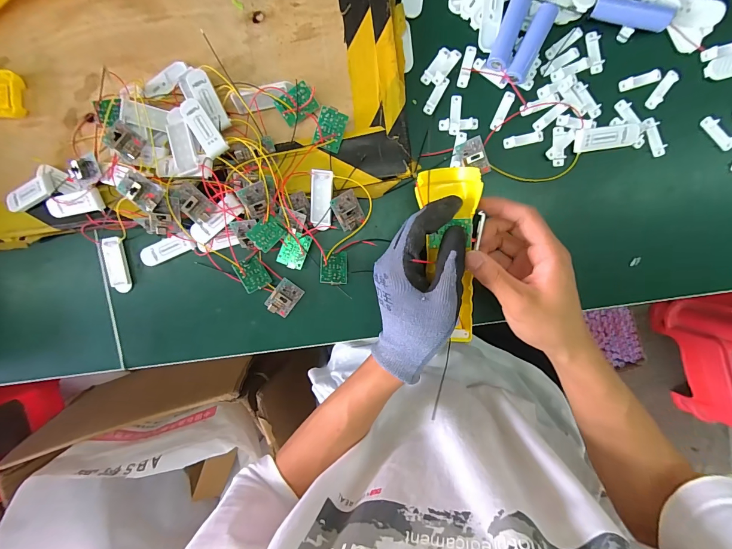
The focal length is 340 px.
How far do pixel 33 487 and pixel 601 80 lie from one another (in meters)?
0.995

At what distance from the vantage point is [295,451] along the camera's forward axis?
0.342m

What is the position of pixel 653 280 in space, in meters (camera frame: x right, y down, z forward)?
(0.287, 0.006, 0.338)

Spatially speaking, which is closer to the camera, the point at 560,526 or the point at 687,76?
the point at 560,526

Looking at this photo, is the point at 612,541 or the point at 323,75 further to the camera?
the point at 323,75

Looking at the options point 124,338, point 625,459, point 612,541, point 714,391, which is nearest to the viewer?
point 612,541

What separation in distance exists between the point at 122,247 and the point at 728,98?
611 millimetres

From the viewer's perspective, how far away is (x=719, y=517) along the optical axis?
0.782ft

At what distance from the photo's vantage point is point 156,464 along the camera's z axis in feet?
1.954

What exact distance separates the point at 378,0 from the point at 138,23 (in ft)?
0.743

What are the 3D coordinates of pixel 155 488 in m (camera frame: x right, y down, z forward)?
(-0.517, 0.524, 0.829)

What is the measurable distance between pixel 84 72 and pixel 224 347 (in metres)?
0.298

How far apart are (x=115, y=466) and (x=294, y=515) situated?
1.780 feet

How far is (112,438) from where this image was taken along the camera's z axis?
2.263 feet

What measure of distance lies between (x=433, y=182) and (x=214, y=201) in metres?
0.199

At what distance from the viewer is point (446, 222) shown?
0.279 metres

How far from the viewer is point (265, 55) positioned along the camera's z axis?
31.8 centimetres

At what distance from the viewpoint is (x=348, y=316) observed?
35.7 centimetres

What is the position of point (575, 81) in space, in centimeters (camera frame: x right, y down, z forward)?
(19.5, -18.1, 31.6)

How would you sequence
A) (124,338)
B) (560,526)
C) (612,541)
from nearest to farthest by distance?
(612,541)
(560,526)
(124,338)

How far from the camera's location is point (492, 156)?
1.076 feet

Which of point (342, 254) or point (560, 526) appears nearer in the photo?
point (560, 526)

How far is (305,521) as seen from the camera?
9.95 inches
